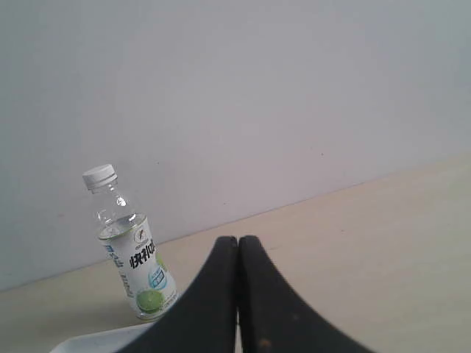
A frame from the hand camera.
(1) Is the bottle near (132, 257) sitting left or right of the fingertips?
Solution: left
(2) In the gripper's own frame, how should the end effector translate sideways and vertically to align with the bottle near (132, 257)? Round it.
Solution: left 5 inches / down 8 inches
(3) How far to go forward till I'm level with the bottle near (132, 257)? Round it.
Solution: 12 inches
